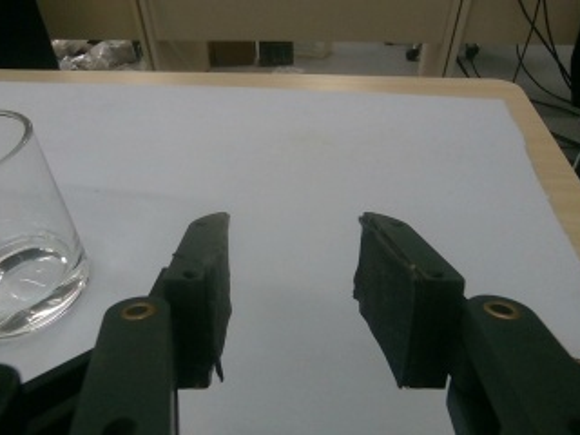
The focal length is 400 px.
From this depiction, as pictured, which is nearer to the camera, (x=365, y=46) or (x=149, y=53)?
(x=149, y=53)

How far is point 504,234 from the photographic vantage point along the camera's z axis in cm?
22.7

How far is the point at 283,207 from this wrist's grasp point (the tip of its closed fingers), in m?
0.133

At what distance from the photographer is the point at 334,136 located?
30.7 cm

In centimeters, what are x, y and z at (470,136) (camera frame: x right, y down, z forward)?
(13.2, -6.0, 30.1)

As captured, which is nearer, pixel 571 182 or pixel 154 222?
pixel 154 222

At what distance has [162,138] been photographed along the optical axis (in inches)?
12.27

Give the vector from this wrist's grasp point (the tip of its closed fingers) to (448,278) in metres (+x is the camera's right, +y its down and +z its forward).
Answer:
(0.029, 0.004, -0.040)

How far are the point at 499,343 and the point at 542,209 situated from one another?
215 mm

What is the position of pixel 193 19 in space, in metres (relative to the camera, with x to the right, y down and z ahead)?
(-0.391, -0.798, 1.552)

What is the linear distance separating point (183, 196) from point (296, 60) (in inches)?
88.11

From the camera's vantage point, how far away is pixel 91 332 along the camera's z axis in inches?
7.00

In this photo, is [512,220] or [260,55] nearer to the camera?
[512,220]

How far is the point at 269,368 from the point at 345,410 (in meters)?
0.034

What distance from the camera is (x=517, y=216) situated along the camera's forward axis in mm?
237

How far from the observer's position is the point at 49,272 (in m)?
0.172

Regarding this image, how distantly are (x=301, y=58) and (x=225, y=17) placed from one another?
86.2cm

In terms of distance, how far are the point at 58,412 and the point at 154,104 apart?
341mm

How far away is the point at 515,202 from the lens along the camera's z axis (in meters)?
0.246

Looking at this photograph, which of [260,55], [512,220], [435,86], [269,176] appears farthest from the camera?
[260,55]

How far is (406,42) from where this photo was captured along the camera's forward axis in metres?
1.501

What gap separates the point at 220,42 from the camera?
7.196 ft

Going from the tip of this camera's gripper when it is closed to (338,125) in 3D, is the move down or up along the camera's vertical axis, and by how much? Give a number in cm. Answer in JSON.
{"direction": "up", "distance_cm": 8.0}

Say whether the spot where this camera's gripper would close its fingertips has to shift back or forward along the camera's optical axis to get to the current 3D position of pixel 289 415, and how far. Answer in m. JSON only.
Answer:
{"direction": "forward", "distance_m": 0.039}

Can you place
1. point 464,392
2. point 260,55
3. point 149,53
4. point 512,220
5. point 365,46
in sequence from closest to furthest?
point 464,392
point 512,220
point 149,53
point 260,55
point 365,46

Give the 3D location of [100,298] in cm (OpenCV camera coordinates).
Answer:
(-9.6, 4.1, 19.3)

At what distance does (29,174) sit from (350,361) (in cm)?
15.2
